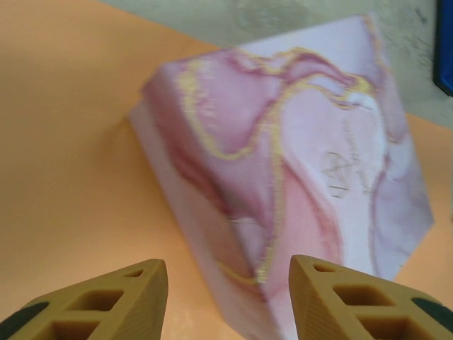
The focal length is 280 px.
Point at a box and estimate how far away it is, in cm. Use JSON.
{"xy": [297, 163], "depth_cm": 12.6}
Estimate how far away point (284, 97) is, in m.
0.124
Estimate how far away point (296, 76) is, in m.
0.129
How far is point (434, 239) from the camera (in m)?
0.344
